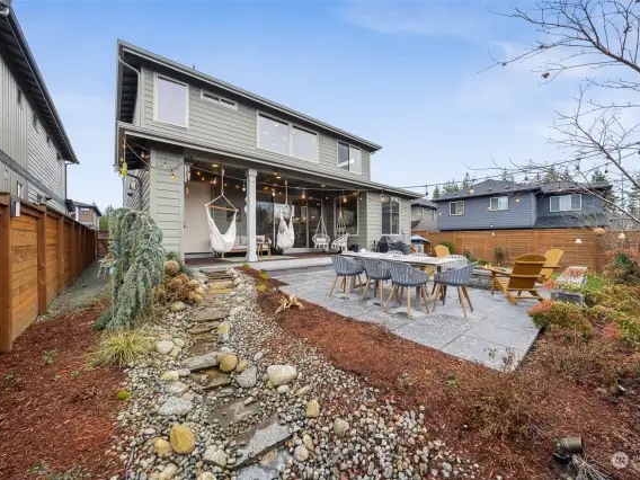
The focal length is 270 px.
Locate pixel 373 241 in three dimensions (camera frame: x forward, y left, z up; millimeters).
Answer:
(10036, -2077, -48)

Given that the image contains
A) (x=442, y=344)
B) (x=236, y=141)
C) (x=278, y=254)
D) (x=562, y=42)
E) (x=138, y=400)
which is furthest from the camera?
(x=278, y=254)

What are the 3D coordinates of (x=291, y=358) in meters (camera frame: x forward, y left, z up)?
(2.80, 0.29, -1.24)

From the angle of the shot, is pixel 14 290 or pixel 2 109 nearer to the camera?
pixel 14 290

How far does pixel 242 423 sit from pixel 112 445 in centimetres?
80

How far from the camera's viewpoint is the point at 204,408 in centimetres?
222

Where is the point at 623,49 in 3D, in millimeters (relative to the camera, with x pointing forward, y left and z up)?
(1483, -1822, 1147)

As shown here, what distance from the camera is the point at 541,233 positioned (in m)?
10.8

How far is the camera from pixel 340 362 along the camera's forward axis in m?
2.57

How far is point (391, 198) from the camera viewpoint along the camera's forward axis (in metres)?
10.8

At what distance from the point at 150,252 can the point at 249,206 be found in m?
3.29

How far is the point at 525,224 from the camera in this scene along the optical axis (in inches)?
603

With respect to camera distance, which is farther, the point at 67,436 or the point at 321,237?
the point at 321,237

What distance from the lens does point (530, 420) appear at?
1781 mm

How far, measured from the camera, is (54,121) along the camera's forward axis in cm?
1002

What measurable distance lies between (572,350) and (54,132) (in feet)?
53.4

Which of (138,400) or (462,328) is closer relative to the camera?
(138,400)

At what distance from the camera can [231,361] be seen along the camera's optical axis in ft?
8.92

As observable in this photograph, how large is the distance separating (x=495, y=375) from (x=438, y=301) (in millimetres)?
2662

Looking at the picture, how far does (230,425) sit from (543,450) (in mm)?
2170

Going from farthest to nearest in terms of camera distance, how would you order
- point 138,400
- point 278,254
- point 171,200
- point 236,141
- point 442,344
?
point 278,254 → point 236,141 → point 171,200 → point 442,344 → point 138,400

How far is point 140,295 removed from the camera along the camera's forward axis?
10.9 ft

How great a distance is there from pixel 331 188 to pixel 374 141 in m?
3.34
